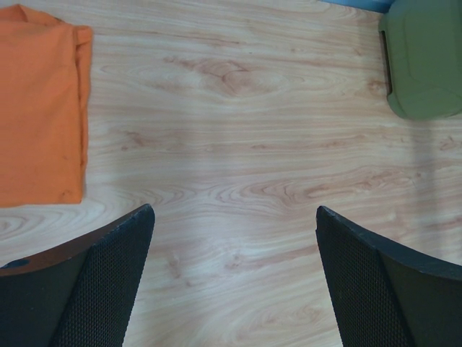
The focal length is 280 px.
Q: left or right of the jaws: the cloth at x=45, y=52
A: left
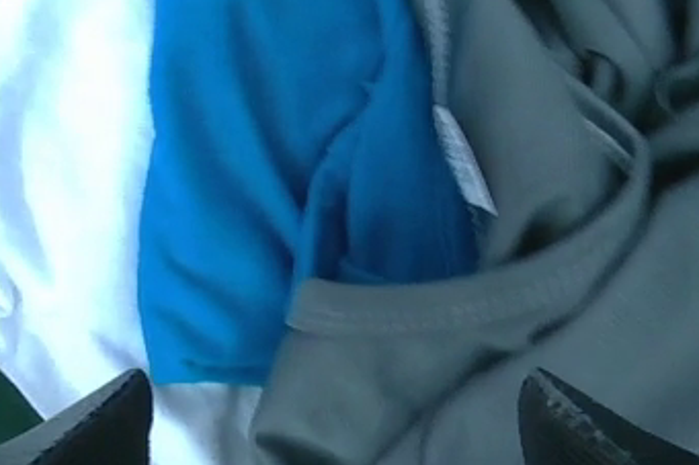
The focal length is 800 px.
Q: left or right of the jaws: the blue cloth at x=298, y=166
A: left
